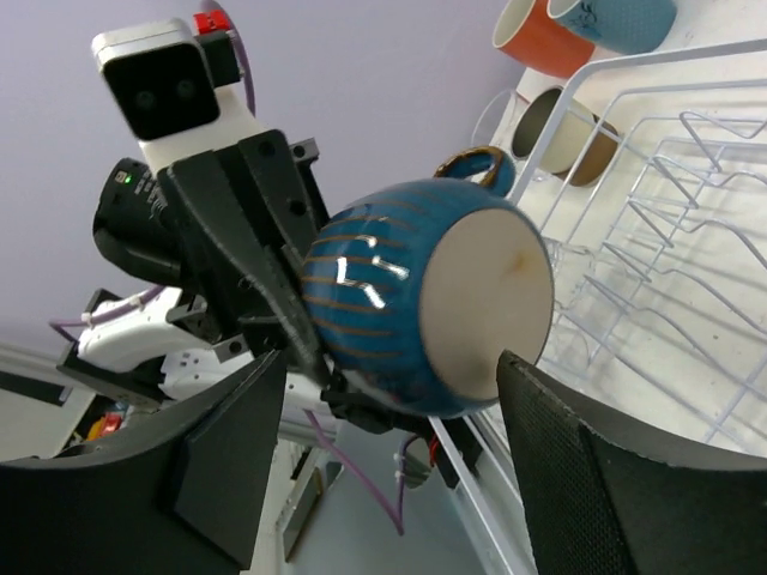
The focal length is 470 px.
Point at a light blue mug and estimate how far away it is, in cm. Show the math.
Position in the image: (627, 26)
Opposite edges: (563, 27), (671, 27)
Size in pixels = 671 − 563 = 108 px
Physical size ≈ 10.1 cm
Distance from the camera = focal length × physical size / size in pixels = 470 × 10.1 / 108 = 44.0 cm
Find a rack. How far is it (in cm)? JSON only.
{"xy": [662, 336], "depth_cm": 35.1}
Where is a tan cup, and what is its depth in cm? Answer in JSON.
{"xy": [571, 137], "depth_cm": 43.7}
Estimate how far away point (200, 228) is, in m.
0.199
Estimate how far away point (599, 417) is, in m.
0.089
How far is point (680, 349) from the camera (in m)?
0.335
